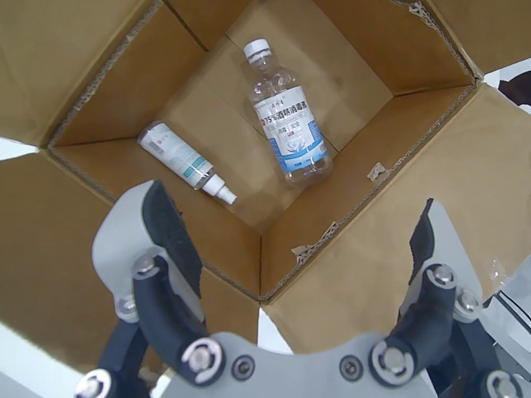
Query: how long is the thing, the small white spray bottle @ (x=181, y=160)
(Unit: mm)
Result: About 142 mm, I think.
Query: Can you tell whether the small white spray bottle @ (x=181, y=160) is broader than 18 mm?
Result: yes
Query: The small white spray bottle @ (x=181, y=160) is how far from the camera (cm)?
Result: The camera is 31.7 cm from the small white spray bottle @ (x=181, y=160).
